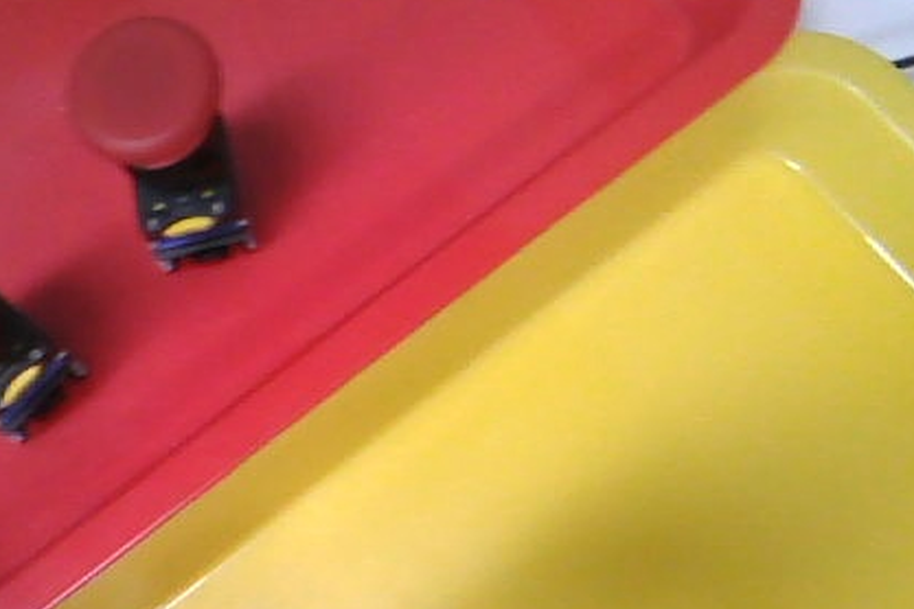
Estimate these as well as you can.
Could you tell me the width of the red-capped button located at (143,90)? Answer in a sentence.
Measured across, the red-capped button located at (143,90) comes to 3.6 centimeters.

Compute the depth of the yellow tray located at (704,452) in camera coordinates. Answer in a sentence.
From the lens, the yellow tray located at (704,452) is about 30.3 centimeters away.

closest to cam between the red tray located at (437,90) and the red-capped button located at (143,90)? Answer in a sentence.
Weighing the red tray located at (437,90) against the red-capped button located at (143,90) for camera distance, the nearer is the red-capped button.

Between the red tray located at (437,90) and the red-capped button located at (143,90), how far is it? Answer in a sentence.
Measured in 3D, the distance from the red-capped button located at (143,90) to the red tray located at (437,90) is 11.1 centimeters.

